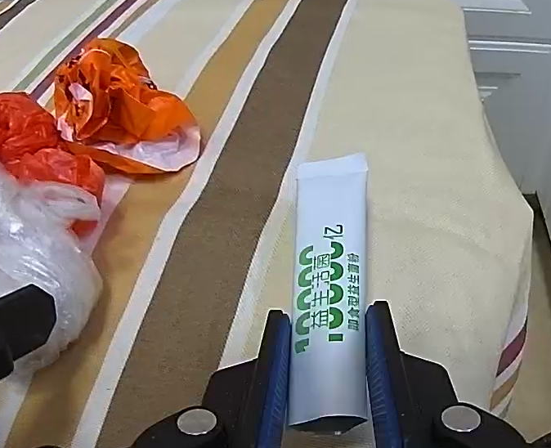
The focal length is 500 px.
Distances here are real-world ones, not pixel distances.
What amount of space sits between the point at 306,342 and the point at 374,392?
0.082 feet

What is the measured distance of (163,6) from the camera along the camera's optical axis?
0.33 metres

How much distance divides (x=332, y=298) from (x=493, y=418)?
0.180 feet

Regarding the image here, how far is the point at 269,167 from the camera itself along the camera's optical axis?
0.648 feet

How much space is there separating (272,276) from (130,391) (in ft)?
0.19

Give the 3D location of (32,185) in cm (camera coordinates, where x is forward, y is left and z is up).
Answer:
(15.2, 8.1, 1.2)

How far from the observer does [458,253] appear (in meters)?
0.16

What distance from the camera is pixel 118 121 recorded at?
0.19m

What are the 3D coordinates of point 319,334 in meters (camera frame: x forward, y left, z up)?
(0.118, -0.010, -0.026)

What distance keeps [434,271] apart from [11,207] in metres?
0.14

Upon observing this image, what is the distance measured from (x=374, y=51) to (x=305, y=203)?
0.14 metres

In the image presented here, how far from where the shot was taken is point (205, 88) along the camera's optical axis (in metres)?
0.24

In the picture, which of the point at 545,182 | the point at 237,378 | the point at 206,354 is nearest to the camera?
the point at 237,378

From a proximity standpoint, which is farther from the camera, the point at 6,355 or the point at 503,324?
the point at 503,324

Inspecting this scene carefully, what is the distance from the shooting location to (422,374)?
0.10 m

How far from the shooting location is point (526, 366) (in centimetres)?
71.7

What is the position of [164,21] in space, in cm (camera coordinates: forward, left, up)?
(30.6, 7.5, 13.1)

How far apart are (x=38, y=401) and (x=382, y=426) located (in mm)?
112

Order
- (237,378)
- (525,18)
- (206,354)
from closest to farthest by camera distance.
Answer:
1. (237,378)
2. (206,354)
3. (525,18)

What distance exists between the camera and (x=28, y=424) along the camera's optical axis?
136 mm

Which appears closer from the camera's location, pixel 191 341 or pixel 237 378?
pixel 237 378

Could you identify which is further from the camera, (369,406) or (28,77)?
(28,77)

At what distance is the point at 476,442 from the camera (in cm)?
7.1
